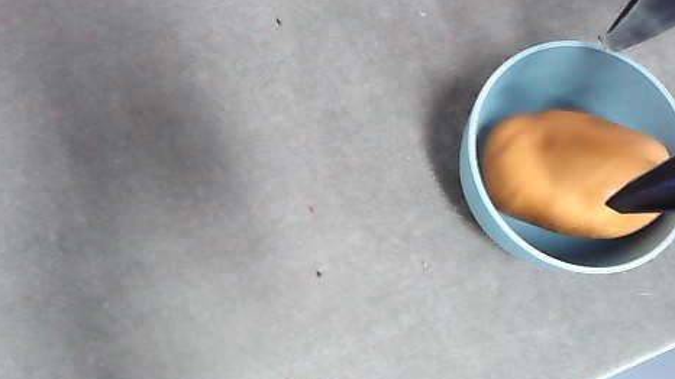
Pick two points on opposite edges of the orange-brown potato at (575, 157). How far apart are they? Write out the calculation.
Real size ≈ 6.1 cm
Endpoints: (561, 232), (584, 111)
Size in the image = √((584 - 561)² + (232 - 111)²) = 123 px
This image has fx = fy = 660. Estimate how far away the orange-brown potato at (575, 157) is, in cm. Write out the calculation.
Distance = focal length × real size / size in the image = 660 × 6.1 / 123 = 32.7 cm
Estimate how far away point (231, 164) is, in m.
0.356
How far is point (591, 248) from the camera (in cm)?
34.9
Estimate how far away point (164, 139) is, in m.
0.353
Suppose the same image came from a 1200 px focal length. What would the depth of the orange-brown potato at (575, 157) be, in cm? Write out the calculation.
Distance = focal length × real size / size in the image = 1200 × 6.1 / 123 = 59.5 cm
